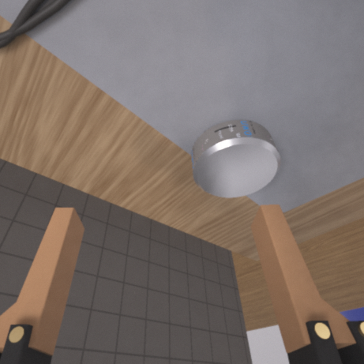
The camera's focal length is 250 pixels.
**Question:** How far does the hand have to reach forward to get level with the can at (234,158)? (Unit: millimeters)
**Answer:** 95

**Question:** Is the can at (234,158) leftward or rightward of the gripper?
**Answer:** right

